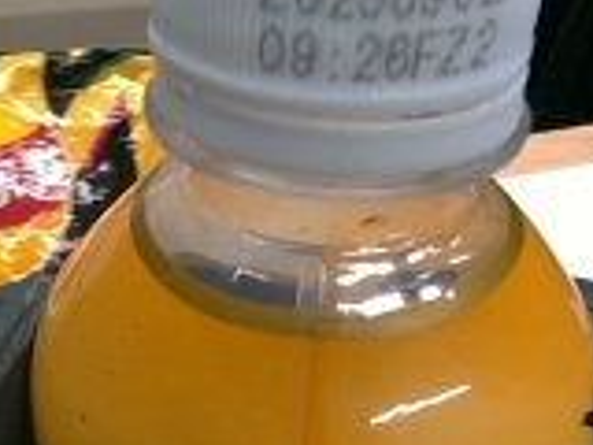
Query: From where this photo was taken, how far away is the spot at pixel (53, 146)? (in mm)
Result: 241 mm.
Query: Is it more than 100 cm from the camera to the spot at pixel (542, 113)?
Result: Yes.
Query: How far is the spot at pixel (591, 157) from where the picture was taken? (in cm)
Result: 71.1 cm.
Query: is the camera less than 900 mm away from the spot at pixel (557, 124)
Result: No.
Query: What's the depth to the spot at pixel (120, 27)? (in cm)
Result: 151.2 cm.
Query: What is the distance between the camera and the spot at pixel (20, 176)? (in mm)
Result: 233 mm.
